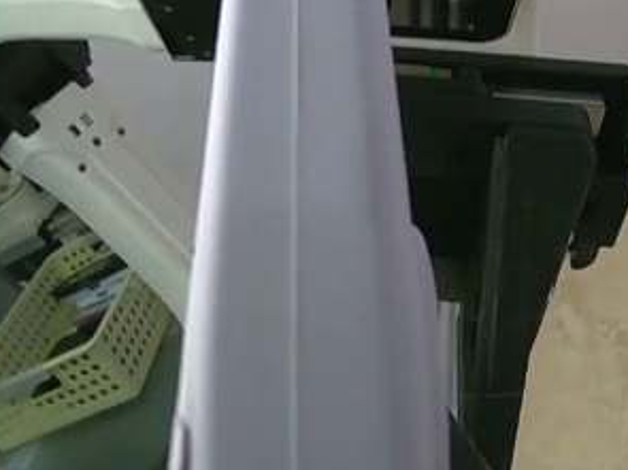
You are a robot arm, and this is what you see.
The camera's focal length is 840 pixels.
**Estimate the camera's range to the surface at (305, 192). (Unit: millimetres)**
66 millimetres.

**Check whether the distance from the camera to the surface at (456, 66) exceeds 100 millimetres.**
Yes.

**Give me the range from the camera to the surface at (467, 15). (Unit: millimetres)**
168 millimetres.

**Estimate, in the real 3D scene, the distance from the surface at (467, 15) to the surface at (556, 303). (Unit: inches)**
19.8 inches.

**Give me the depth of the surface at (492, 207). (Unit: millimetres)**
178 millimetres.

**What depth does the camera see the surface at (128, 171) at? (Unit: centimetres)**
51.2 centimetres.

